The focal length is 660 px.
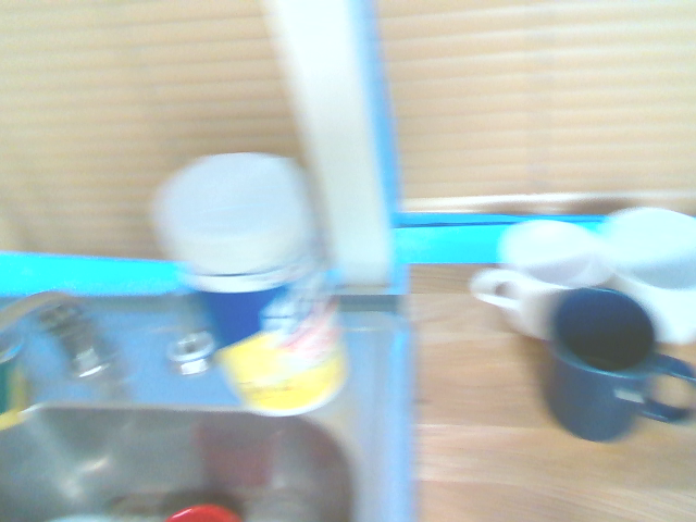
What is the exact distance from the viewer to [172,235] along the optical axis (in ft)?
1.409

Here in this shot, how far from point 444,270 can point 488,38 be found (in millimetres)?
228

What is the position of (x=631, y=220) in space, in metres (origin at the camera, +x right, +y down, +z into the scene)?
(0.261, -0.034, 0.616)

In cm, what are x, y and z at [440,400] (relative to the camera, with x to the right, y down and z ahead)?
(7.8, 12.4, 56.7)

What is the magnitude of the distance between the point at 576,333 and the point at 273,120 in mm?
337

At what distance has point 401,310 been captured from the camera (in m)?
0.635

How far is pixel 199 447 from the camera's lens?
0.599m

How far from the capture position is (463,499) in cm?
50.6

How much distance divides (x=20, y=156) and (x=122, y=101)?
15.1 centimetres

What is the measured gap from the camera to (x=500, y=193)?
0.679 m

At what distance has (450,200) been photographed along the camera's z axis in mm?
690

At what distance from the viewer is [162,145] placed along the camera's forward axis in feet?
2.201

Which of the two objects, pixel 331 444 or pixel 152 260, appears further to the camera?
pixel 152 260

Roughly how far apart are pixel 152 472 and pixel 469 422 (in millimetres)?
303

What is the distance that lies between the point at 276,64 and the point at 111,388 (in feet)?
1.073

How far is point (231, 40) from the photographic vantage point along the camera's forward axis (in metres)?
0.577

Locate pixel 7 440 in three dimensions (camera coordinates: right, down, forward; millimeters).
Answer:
(-305, 165, 593)

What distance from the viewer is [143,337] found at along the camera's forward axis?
63.6 cm

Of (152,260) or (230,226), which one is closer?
(230,226)

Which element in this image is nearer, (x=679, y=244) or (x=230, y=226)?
(x=230, y=226)

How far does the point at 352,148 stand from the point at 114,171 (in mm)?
298
